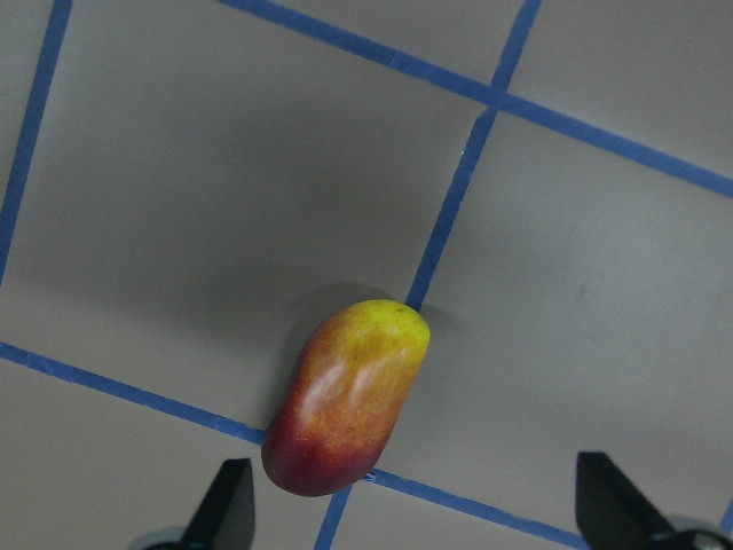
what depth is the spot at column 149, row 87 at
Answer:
~0.292 metres
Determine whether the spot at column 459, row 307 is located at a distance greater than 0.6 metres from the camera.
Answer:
no
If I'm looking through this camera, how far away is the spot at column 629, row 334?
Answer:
~0.314 metres
